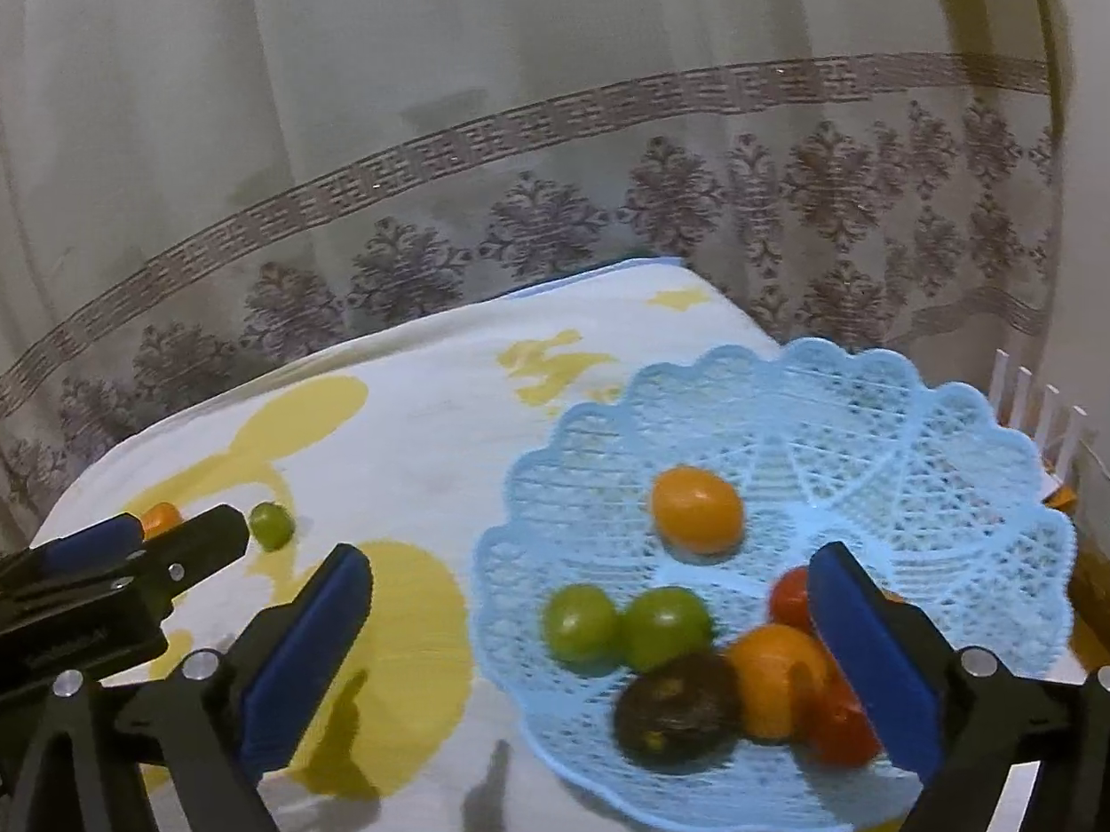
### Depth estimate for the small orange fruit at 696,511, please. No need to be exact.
22 centimeters

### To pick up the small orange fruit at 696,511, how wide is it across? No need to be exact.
4 centimeters

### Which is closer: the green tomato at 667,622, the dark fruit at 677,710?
The dark fruit

